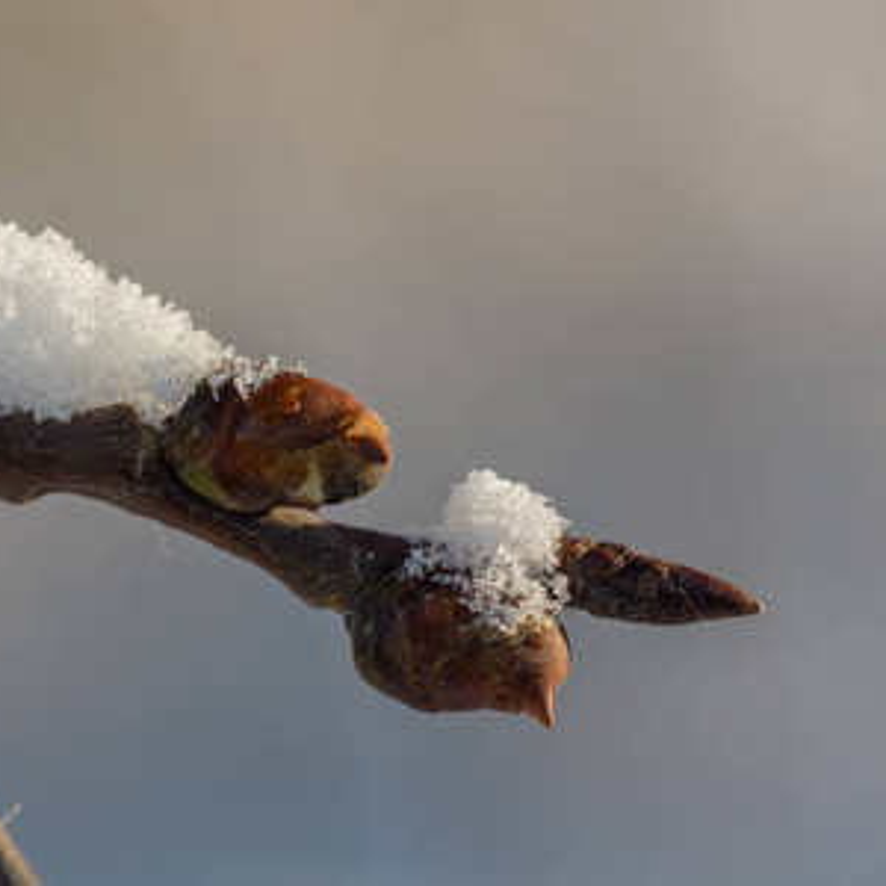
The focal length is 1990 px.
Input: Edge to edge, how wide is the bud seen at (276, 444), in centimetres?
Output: 0.6 centimeters.
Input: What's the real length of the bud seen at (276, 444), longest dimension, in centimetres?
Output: 1.0 centimeters.
